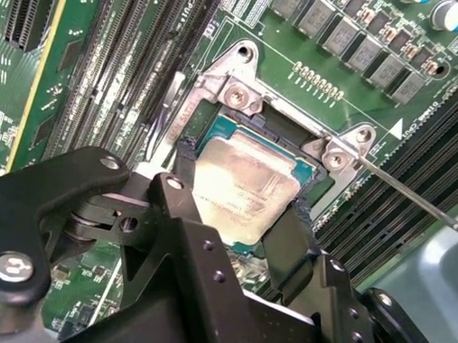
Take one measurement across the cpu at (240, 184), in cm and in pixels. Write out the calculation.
True size ≈ 4.2 cm
Opposite edges: (196, 156), (282, 212)
Size in pixels = √((282 - 196)² + (212 - 156)²) = 103 px
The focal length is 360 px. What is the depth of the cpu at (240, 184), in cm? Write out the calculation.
Depth = focal length × true size / size in pixels = 360 × 4.2 / 103 = 14.7 cm
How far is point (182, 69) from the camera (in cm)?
12.6
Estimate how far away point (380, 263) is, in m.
0.173
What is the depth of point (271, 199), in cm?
14.6
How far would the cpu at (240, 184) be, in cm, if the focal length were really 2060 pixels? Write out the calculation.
Depth = focal length × true size / size in pixels = 2060 × 4.2 / 103 = 84.0 cm
